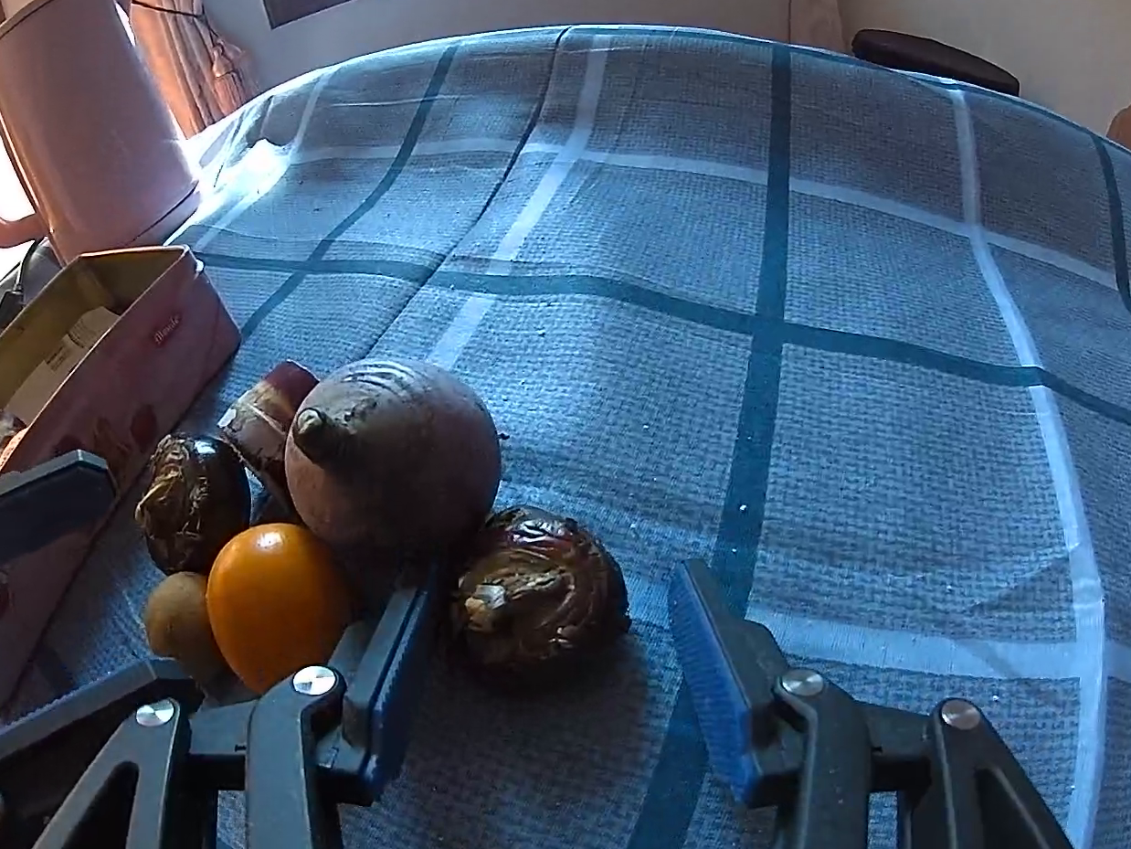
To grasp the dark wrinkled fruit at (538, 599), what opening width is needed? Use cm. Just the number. 3.4
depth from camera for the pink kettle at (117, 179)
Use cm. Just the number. 27.7
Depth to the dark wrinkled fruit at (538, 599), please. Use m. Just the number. 0.101
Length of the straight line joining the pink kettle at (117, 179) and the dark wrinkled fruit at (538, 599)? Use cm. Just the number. 40.8
